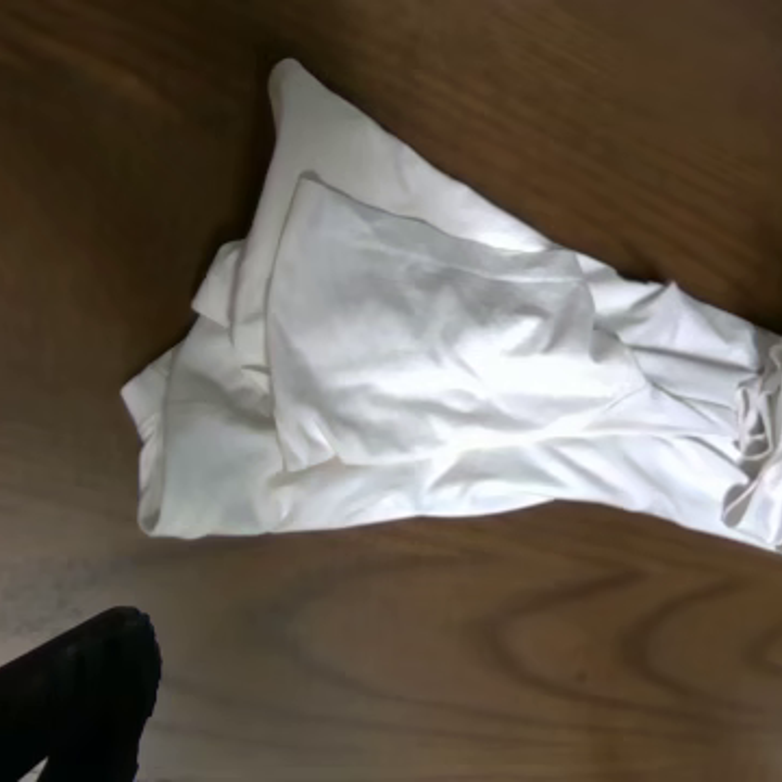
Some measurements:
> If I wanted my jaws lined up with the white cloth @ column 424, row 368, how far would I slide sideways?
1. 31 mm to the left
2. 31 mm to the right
1. 31 mm to the left
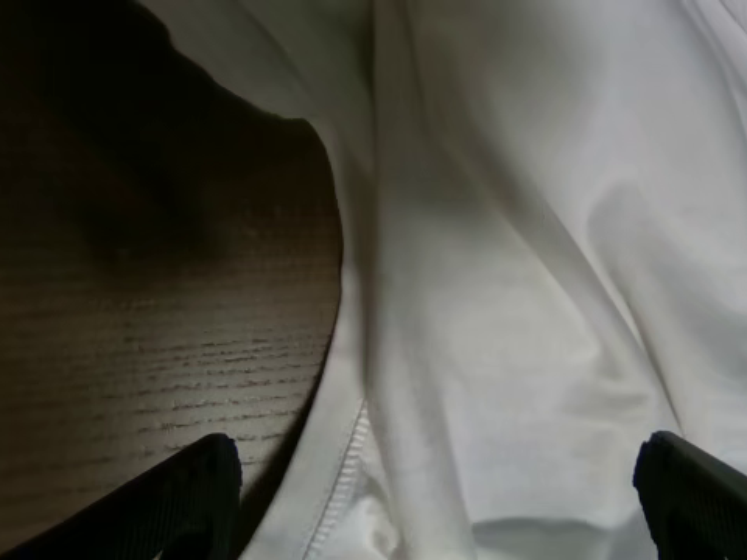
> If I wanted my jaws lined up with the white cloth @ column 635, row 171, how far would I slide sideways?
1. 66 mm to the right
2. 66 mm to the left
1. 66 mm to the right
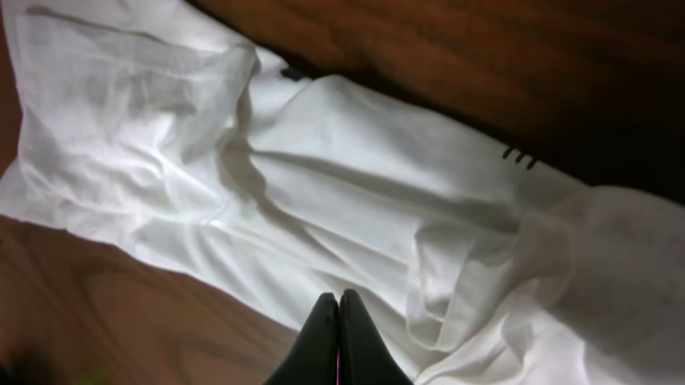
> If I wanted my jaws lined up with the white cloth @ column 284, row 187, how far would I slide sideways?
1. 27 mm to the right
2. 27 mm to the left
2. 27 mm to the left
